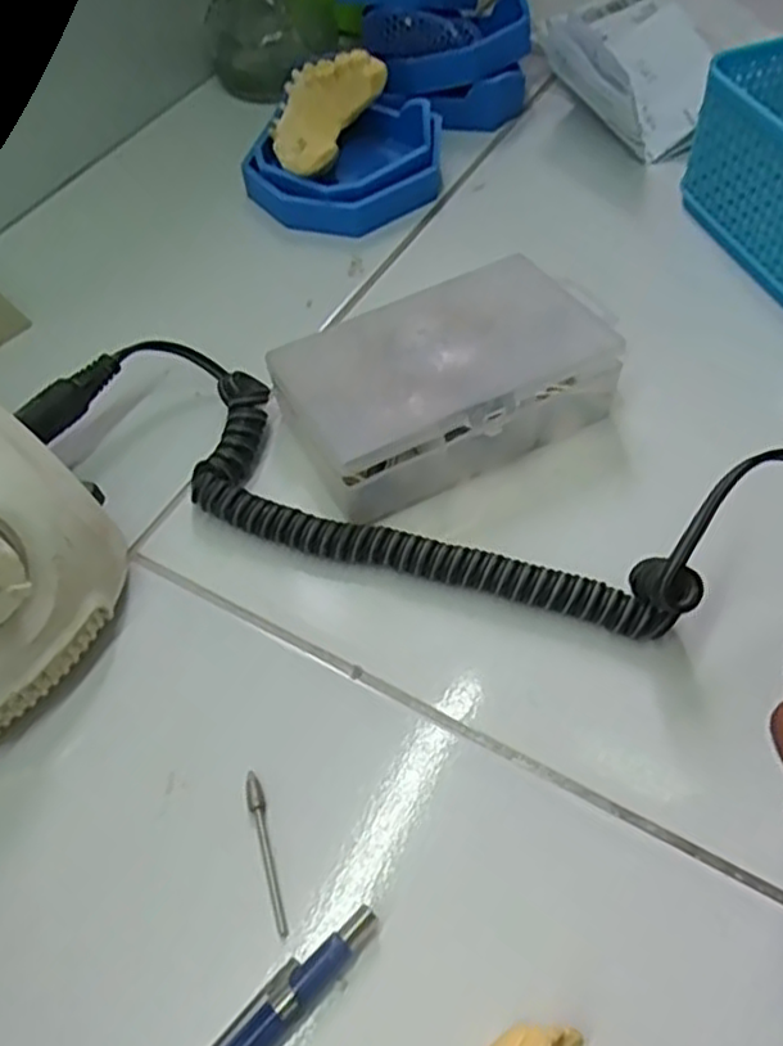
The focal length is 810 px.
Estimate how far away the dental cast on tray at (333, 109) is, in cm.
39.2
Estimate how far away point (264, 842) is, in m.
0.228
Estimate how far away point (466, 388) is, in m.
0.291
